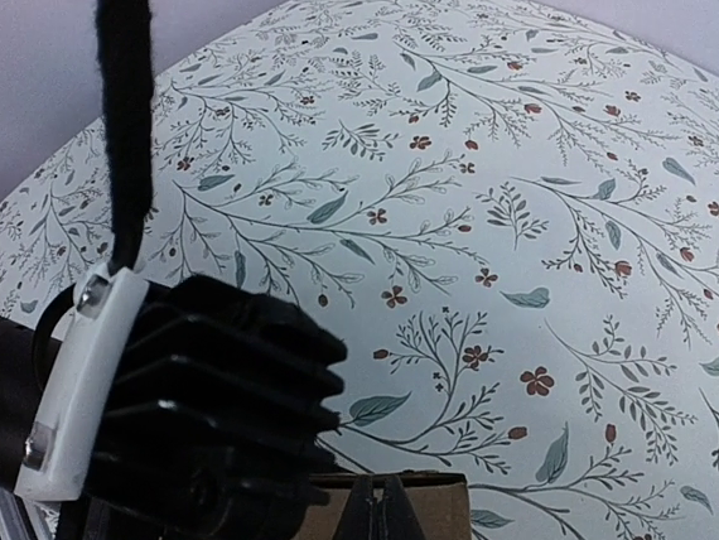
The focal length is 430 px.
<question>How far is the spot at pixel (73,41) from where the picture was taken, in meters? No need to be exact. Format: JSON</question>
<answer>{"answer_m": 0.42}</answer>
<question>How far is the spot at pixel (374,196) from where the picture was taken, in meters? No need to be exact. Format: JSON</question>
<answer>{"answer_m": 0.29}</answer>
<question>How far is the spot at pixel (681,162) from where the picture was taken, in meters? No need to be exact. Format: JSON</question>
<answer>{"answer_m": 0.27}</answer>
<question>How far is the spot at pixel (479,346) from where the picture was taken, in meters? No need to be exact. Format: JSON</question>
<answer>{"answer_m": 0.22}</answer>
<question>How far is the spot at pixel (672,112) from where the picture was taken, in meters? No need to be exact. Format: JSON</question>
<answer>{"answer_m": 0.30}</answer>
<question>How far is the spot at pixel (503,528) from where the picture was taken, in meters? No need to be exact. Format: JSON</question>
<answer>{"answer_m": 0.17}</answer>
